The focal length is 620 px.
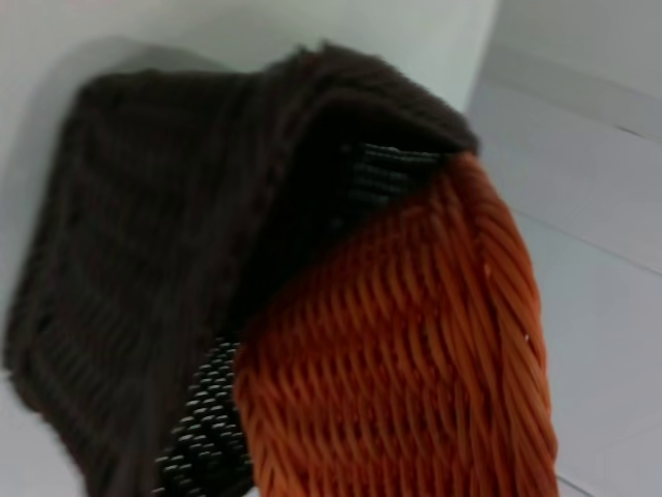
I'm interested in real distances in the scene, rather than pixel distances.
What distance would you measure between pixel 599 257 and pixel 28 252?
0.809m

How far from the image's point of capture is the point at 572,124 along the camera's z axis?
2.989ft

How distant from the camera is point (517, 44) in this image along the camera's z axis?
36.24 inches

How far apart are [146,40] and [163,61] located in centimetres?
1.4

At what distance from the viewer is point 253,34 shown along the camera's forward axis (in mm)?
303

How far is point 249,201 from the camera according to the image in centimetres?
18.3

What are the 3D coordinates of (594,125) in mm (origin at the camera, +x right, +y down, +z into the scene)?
(364, -176, 898)

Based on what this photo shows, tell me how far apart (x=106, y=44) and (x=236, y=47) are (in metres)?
0.077

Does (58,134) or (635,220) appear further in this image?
(635,220)

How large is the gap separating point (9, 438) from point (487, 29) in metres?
0.520

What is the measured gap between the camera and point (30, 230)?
0.796 ft

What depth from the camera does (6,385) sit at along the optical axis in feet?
0.873

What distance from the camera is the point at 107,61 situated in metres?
0.237

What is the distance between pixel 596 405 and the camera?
0.883 metres

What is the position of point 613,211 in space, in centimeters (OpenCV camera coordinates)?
(38.6, -5.4, 88.5)

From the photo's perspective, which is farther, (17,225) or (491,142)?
(491,142)

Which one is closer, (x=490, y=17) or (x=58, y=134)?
(x=58, y=134)
